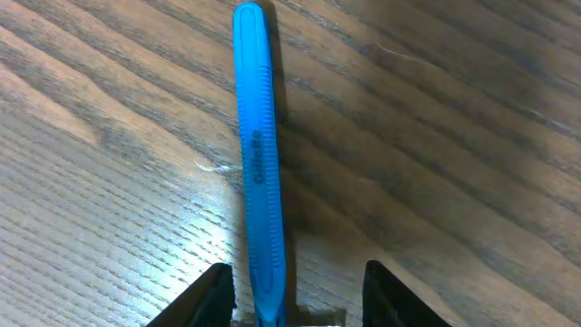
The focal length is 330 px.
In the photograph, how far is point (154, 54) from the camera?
10.7 cm

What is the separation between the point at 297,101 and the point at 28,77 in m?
0.091

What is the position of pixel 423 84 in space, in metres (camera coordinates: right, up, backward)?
(0.042, 0.025, -0.104)

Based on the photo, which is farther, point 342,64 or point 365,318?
point 342,64

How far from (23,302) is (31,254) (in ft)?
0.059

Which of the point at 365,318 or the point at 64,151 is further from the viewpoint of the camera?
the point at 64,151

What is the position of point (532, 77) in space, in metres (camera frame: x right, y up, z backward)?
(0.076, 0.027, -0.102)

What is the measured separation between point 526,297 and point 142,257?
0.424 ft

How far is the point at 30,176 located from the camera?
0.112 metres

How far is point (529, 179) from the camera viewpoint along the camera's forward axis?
0.105 meters

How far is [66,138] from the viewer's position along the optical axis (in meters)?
0.111

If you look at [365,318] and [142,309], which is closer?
[365,318]

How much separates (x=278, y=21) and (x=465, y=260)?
98 mm

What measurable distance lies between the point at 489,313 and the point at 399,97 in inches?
3.05

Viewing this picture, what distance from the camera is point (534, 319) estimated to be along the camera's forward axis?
0.355 feet

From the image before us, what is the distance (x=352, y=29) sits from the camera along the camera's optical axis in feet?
0.339

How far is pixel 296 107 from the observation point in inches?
4.18

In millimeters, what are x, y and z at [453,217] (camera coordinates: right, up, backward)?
(53, -18, -107)

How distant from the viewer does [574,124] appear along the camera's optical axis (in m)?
0.103

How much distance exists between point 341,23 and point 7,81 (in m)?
0.113

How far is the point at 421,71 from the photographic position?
104 mm
